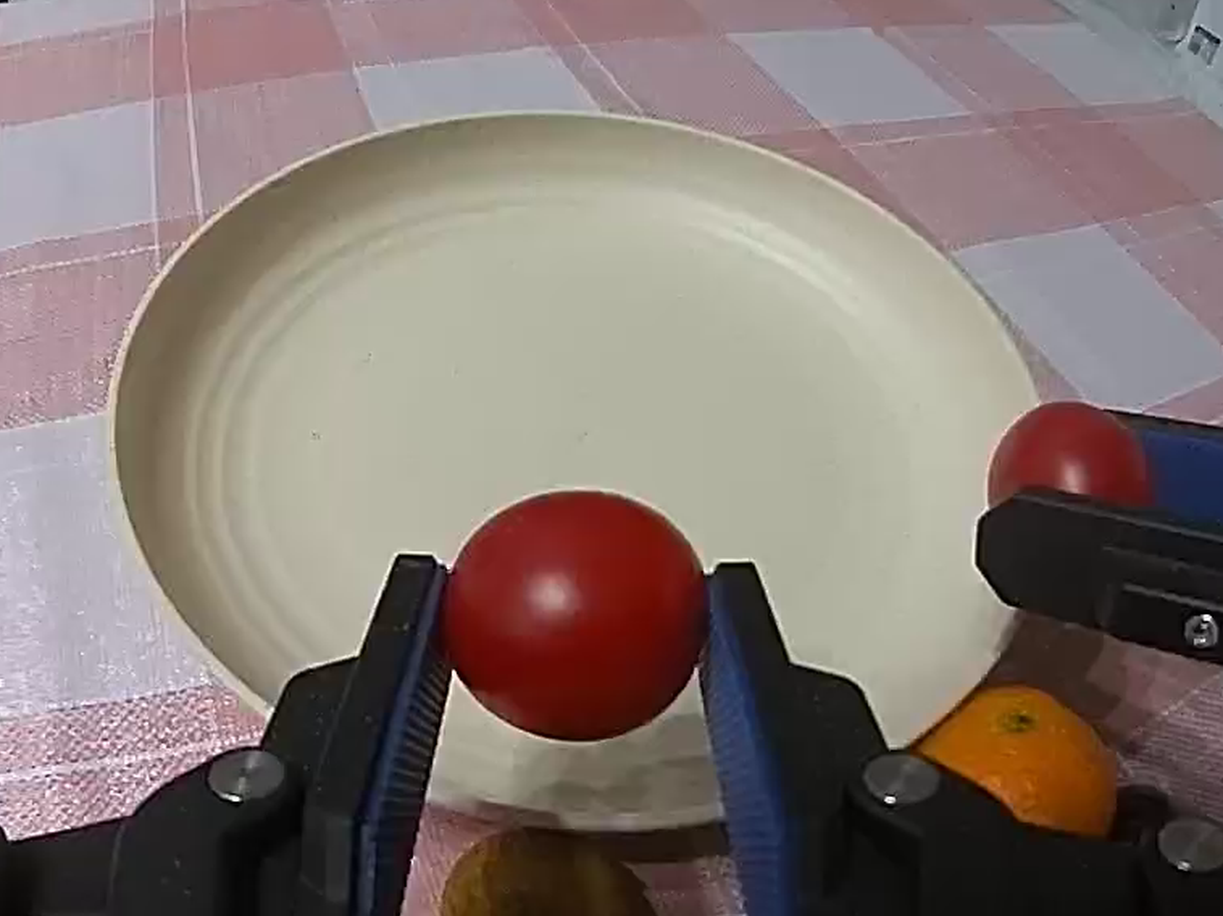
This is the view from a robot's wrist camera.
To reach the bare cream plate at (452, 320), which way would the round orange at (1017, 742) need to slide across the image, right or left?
left

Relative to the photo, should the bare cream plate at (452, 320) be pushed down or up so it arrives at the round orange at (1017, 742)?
down

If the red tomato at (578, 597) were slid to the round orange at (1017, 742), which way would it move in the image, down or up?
down

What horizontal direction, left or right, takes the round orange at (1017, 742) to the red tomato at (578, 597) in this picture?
left

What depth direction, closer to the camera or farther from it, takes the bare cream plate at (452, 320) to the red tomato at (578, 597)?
closer

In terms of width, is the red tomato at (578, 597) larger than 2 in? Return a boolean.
false

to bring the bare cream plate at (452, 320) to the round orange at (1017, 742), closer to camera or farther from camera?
closer

